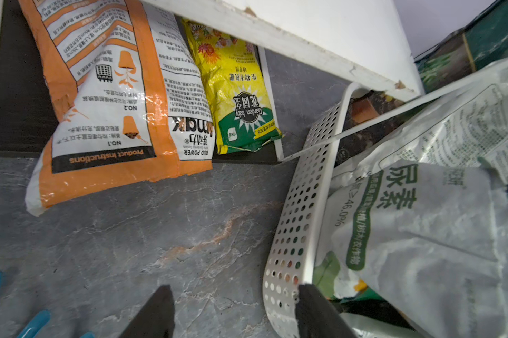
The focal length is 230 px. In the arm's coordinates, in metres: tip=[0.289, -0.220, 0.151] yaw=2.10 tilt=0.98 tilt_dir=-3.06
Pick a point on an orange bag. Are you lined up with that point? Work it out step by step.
Orange bag: pixel (132, 132)
Going straight down, the gripper lands at: (147, 280)
Offset right in the image ≈ -0.039 m
Offset up in the image ≈ 0.091 m
Image right, in the arm's axes = (cos(yaw), sin(yaw)) = (cos(2.10), sin(2.10)) = (-0.505, 0.863)
Image up, in the arm's axes = (-sin(yaw), cos(yaw)) = (-0.863, -0.505)
Move = offset right × image right + offset up × image up = -0.039 × (-0.505, 0.863) + 0.091 × (-0.863, -0.505) = (-0.059, -0.080) m
Goal = tip + move = (0.289, -0.220) + (-0.059, -0.080) = (0.230, -0.300) m
Length of the move = √((-0.059)² + (-0.080)²) = 0.099 m
Lined up (within 0.02 m)? 0.099 ≥ 0.02, so no
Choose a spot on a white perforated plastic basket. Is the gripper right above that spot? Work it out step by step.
White perforated plastic basket: pixel (286, 265)
Going straight down, the gripper lands at: (147, 280)
Offset right in the image ≈ 0.114 m
Offset up in the image ≈ 0.011 m
Image right, in the arm's axes = (cos(yaw), sin(yaw)) = (cos(2.10), sin(2.10)) = (-0.505, 0.863)
Image up, in the arm's axes = (-sin(yaw), cos(yaw)) = (-0.863, -0.505)
Move = offset right × image right + offset up × image up = 0.114 × (-0.505, 0.863) + 0.011 × (-0.863, -0.505) = (-0.067, 0.093) m
Goal = tip + move = (0.289, -0.220) + (-0.067, 0.093) = (0.222, -0.127) m
Length of the move = √((-0.067)² + 0.093²) = 0.115 m
Lined up (within 0.02 m)? 0.115 ≥ 0.02, so no
